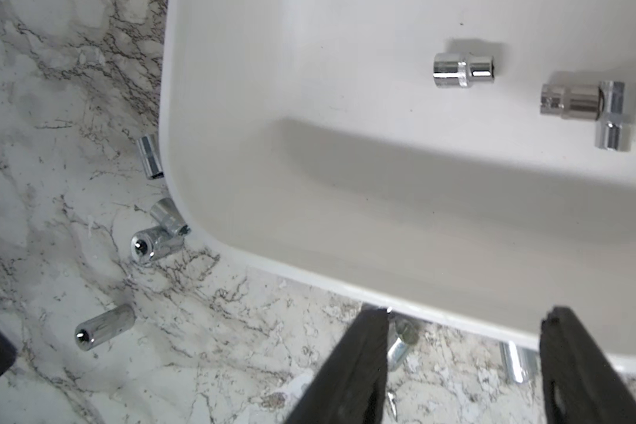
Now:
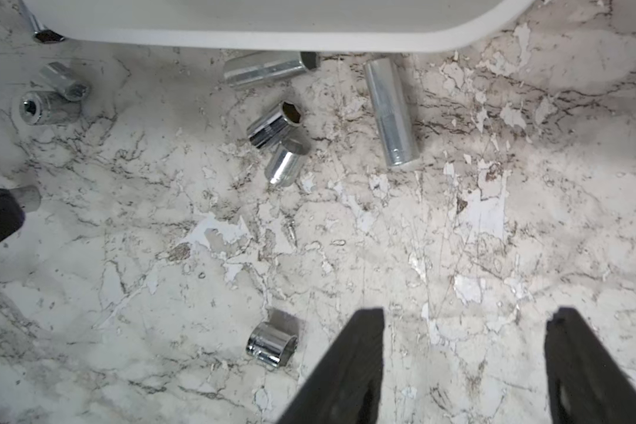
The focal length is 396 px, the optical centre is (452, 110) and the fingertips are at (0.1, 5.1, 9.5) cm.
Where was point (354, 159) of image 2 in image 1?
[464, 348]
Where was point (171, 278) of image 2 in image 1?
[263, 423]
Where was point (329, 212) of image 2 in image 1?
[433, 394]
